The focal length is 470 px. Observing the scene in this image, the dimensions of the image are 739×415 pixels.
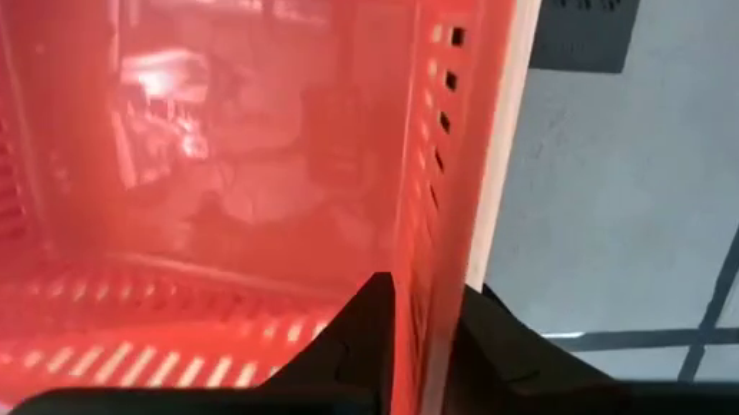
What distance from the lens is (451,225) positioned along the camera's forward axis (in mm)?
74

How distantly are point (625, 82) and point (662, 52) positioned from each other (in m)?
0.118

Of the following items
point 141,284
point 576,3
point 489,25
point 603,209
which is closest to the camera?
point 489,25

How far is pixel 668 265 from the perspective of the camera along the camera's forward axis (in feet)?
4.852

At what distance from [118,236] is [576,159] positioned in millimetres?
1257

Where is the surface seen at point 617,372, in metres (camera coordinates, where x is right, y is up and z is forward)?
(0.871, -0.580, 1.626)

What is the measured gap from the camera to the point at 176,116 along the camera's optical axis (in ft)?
0.637

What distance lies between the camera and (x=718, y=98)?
4.211 feet

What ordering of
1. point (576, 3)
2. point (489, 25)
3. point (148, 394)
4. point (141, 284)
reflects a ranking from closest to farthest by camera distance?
1. point (148, 394)
2. point (489, 25)
3. point (141, 284)
4. point (576, 3)

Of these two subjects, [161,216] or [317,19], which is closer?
[317,19]

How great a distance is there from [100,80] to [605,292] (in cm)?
156.6

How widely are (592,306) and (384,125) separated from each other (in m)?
1.518

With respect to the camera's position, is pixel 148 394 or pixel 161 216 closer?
pixel 148 394

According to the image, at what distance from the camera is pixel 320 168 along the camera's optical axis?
7.49 inches

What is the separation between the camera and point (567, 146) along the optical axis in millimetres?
1242

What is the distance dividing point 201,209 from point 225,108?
4.7cm

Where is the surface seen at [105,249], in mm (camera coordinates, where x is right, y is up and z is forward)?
(-124, -20, 216)

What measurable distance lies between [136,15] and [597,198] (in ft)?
4.466

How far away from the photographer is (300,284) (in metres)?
0.206

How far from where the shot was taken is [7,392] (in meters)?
0.141

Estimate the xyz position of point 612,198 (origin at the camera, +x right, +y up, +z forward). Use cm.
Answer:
(69.4, 2.6, 133.4)

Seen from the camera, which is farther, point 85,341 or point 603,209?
point 603,209

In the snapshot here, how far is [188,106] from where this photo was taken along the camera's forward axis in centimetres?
19.2
